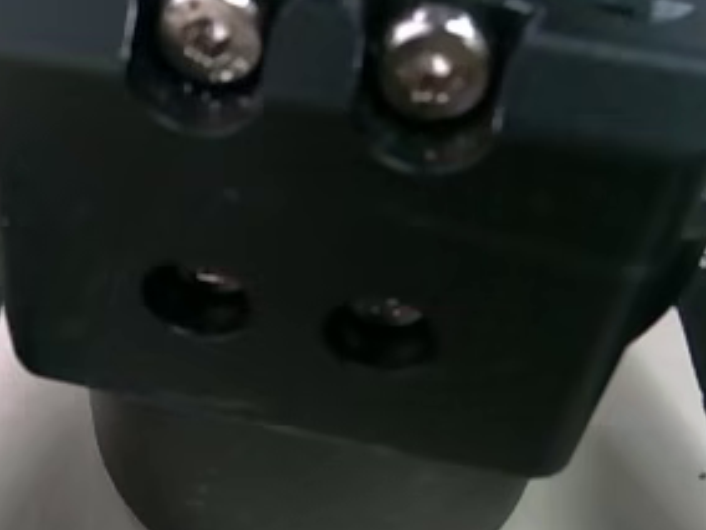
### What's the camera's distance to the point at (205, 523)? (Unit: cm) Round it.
about 8 cm

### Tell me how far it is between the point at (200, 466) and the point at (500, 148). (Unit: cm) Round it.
about 4 cm

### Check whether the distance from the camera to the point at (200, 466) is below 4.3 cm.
nope

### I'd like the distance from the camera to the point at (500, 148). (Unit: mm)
about 48 mm

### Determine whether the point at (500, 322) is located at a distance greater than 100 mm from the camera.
nope

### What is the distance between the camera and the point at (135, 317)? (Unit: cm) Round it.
about 6 cm

